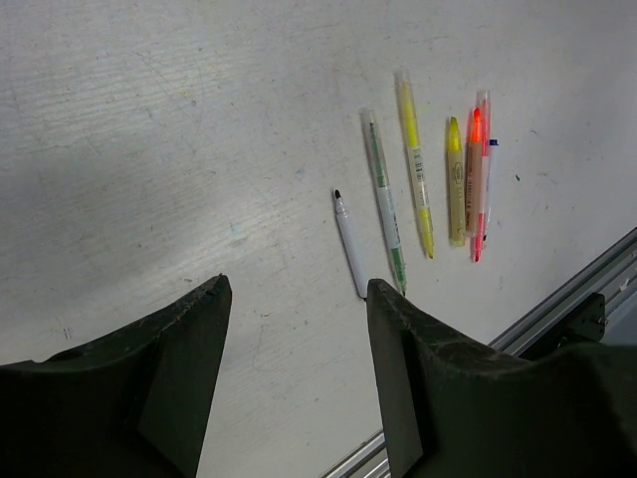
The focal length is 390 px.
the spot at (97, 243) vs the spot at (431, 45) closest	the spot at (97, 243)
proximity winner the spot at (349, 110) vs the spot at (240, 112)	the spot at (240, 112)
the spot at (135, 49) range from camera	0.193 m
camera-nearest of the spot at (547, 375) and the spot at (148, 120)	the spot at (547, 375)
